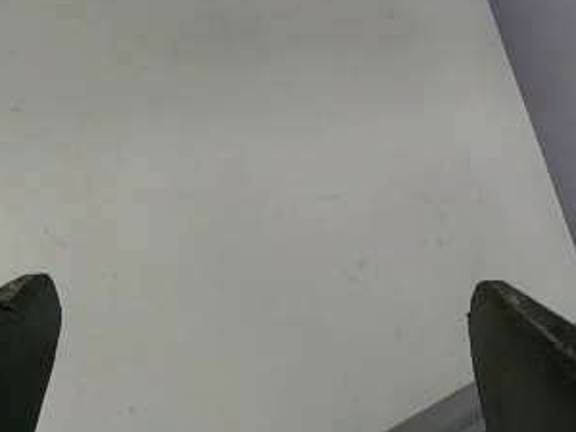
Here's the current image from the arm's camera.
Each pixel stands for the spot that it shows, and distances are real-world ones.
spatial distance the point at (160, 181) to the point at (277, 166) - 9.4 cm
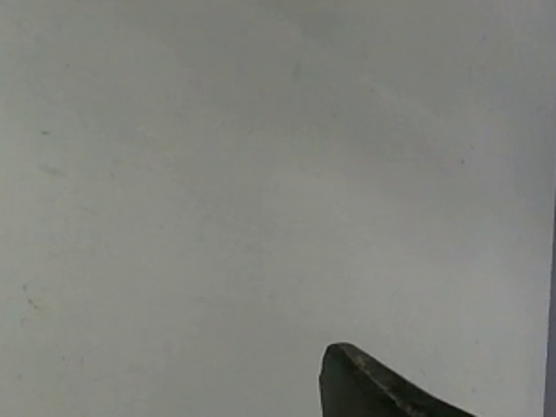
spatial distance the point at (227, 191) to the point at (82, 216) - 8.9 cm
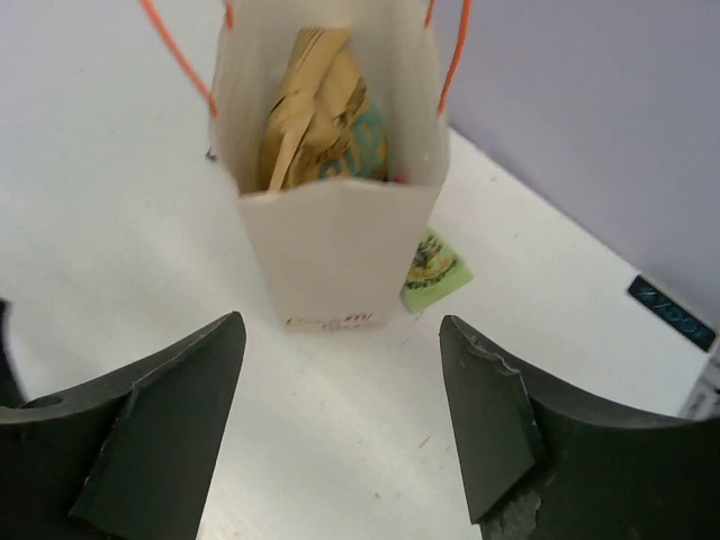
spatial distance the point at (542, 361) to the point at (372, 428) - 20.0 cm
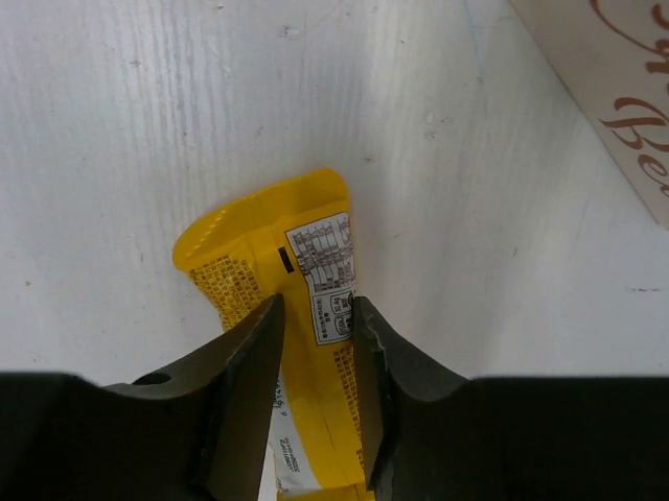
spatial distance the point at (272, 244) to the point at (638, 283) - 14.9 cm
